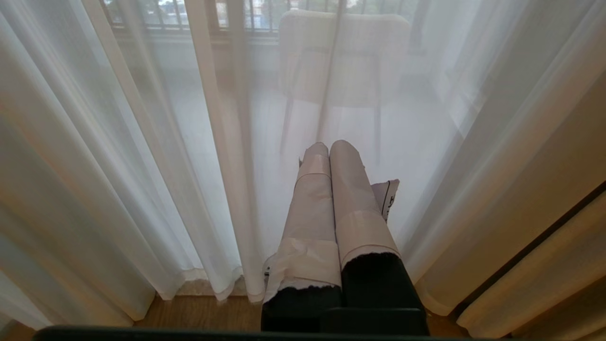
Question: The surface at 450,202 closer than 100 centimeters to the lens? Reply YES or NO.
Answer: YES

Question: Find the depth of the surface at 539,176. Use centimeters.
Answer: The camera is 62.0 centimeters from the surface at 539,176.

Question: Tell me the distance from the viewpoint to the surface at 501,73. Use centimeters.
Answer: About 55.4 centimeters.

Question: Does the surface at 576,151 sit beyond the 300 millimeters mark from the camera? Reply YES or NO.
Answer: YES

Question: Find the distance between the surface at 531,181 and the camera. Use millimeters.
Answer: That's 631 millimeters.

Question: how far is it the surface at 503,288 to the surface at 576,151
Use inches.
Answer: approx 15.6 inches

